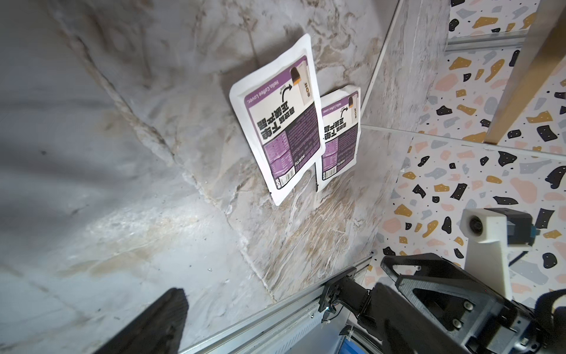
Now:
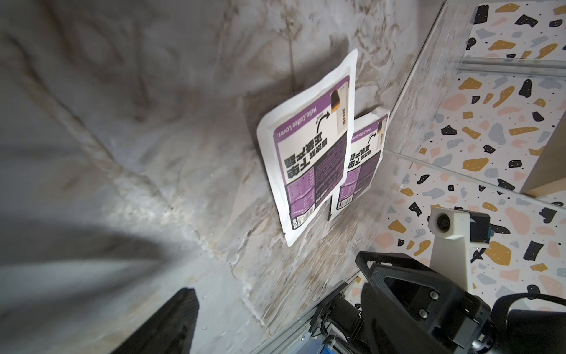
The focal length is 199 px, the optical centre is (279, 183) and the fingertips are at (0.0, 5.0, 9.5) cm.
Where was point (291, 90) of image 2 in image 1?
[256, 68]
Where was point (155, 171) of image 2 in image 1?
[160, 124]
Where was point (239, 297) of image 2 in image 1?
[237, 248]
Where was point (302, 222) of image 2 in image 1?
[285, 183]
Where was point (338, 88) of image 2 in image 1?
[297, 65]
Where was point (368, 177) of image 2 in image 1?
[349, 149]
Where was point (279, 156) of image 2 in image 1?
[252, 119]
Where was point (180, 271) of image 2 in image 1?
[184, 209]
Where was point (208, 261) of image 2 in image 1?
[205, 205]
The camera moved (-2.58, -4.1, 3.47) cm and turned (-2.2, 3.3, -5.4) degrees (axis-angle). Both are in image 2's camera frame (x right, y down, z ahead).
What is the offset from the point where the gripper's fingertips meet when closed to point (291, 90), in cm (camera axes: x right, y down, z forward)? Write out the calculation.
Match in image 1: (256, 68)
Lens distortion: small
With the camera's turn undone = (256, 68) rotated by (2.2, -3.3, 5.4) degrees = (255, 54)
Shift in x = 255 - 291 = -36 px
Pixels from centre = 255 - 279 = -24 px
Depth = (focal length × move right - pixels from centre × move ahead) / shift = (199 × (-2.58) - (-24) × 3.47) / (-36) = (-513.42 - (-83.28)) / (-36) = -430.14 / (-36) = 11.9 cm
Right of the camera ≈ 0.7 cm
Down from the camera ≈ -5.3 cm
From the fingertips = (right, down, depth) - fingertips = (0.7, -5.3, 11.9) - (0.0, 5.0, 9.5) = (0.7, -10.3, 2.4) cm
Would the fingertips close on that exact spot? no
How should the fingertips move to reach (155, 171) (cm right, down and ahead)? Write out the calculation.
Match in image 1: (160, 124)
Lens distortion: small
With the camera's turn undone = (160, 124) rotated by (2.2, -3.3, 5.4) degrees = (149, 101)
Shift in y = 101 - 171 = -70 px
Pixels from centre = 101 - 183 = -82 px
Depth = (focal length × move down - pixels from centre × move ahead) / shift = (199 × (-4.1) - (-82) × 3.47) / (-70) = (-815.9 - (-284.54)) / (-70) = -531.36 / (-70) = 7.6 cm
Right of the camera = (x - centre x) × depth / focal length = (155 - 279) × 7.6 / 199 = -4.7 cm
Down from the camera = (y - centre y) × depth / focal length = (171 - 183) × 7.6 / 199 = -0.5 cm
From the fingertips = (right, down, depth) - fingertips = (-4.7, -0.5, 7.6) - (0.0, 5.0, 9.5) = (-4.7, -5.5, -1.9) cm
Would the fingertips close on that exact spot? no
